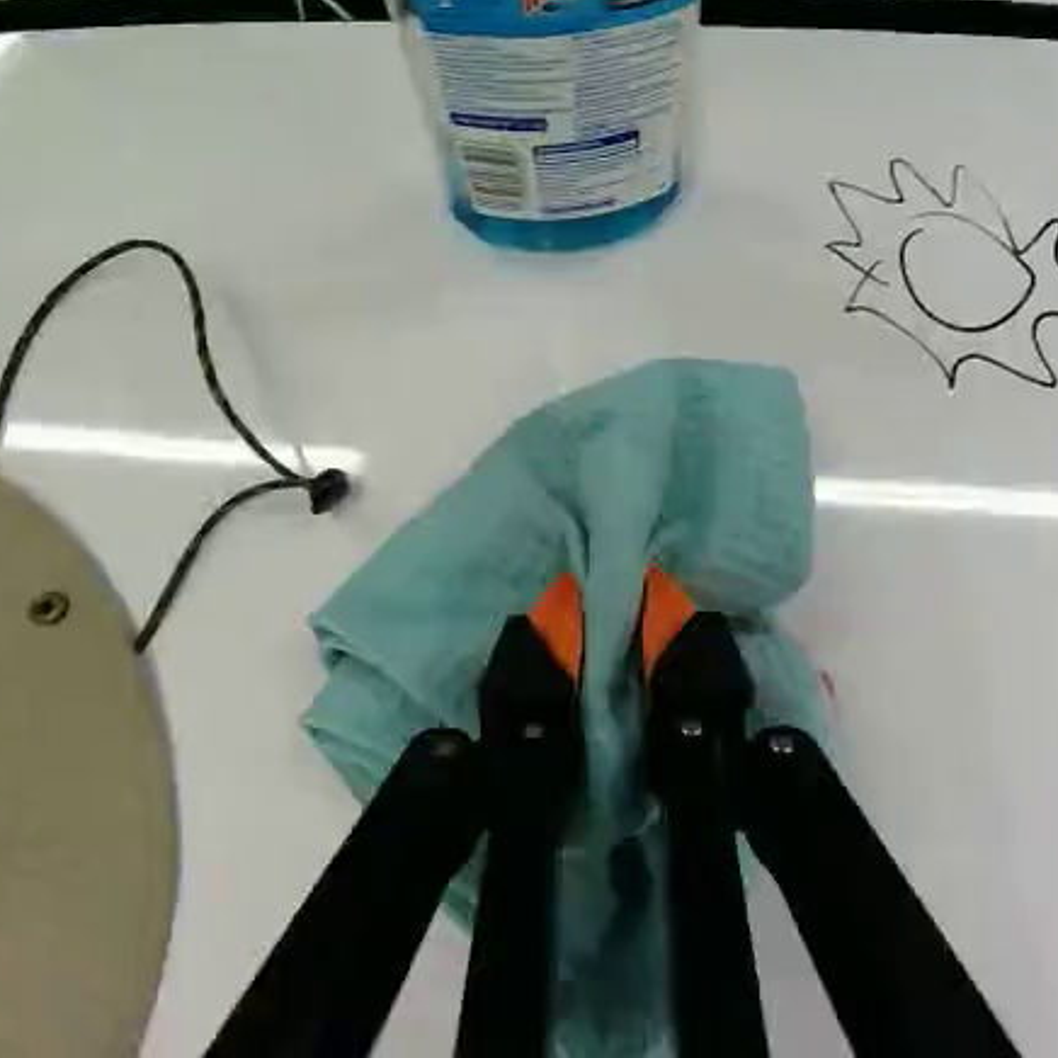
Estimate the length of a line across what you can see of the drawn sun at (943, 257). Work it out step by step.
Actual span ~ 12.7 cm
Opposite edges: (836, 177), (1048, 335)
Apparent span = sqrt((1048 - 836)**2 + (335 - 177)**2) = 264 px
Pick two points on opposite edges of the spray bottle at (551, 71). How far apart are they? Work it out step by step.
Actual span ~ 10.4 cm
Opposite edges: (411, 71), (692, 71)
Apparent span = 692 - 411 = 281 px
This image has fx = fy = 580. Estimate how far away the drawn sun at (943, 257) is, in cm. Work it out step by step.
Distance from the camera = focal length * actual span / apparent span = 580 * 12.7 / 264 = 27.9 cm
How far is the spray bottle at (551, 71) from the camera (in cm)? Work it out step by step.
Distance from the camera = focal length * actual span / apparent span = 580 * 10.4 / 281 = 21.5 cm
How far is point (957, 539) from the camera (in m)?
0.228
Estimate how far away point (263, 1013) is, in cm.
7.8
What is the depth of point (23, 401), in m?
0.251
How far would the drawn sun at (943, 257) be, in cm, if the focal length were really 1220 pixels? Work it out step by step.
Distance from the camera = focal length * actual span / apparent span = 1220 * 12.7 / 264 = 58.7 cm
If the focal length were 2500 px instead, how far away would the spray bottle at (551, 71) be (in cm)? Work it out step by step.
Distance from the camera = focal length * actual span / apparent span = 2500 * 10.4 / 281 = 92.5 cm
